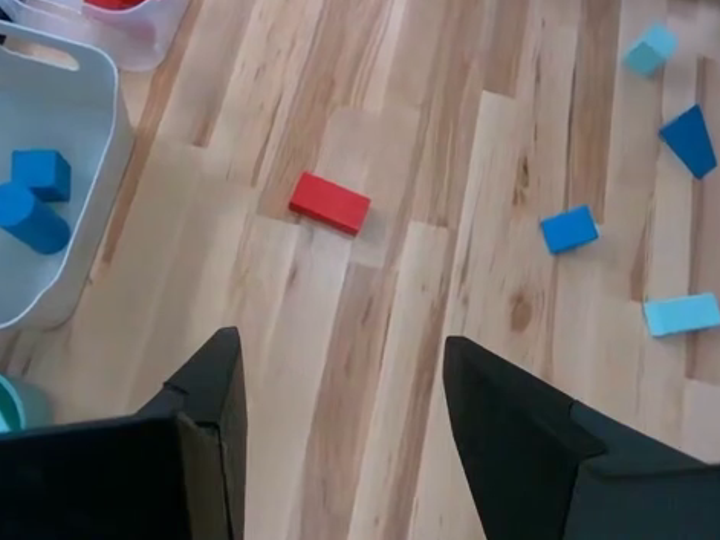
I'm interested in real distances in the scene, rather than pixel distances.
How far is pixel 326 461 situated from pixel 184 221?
0.214m

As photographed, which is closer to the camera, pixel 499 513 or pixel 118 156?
pixel 499 513

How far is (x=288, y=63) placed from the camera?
0.437 meters

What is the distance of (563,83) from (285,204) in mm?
298

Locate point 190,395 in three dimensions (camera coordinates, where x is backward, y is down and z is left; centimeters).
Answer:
(-6.7, 1.7, 2.3)

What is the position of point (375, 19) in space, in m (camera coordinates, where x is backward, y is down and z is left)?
(-0.464, -0.234, -0.014)

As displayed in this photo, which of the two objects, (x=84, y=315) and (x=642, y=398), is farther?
(x=642, y=398)

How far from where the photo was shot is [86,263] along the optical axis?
349mm

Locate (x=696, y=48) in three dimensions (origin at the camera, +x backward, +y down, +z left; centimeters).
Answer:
(-53.0, -23.2, -35.1)

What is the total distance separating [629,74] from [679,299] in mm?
231

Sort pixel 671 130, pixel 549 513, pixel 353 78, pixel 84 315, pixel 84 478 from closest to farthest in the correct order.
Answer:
pixel 84 478 → pixel 549 513 → pixel 84 315 → pixel 353 78 → pixel 671 130

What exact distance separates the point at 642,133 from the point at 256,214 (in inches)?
14.96

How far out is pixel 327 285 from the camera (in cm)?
39.6

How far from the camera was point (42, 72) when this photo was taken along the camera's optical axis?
35.1 cm

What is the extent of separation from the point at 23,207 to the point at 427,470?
1.100 ft

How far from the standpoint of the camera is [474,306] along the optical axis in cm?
41.5

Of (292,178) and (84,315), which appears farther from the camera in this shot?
(292,178)

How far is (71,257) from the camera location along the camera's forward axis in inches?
12.48

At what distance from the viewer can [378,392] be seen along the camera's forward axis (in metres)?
0.383

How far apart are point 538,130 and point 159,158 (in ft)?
1.112

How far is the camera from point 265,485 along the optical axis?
35.1cm

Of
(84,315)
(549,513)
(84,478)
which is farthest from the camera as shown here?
(84,315)

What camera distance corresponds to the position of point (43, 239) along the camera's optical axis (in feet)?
1.106
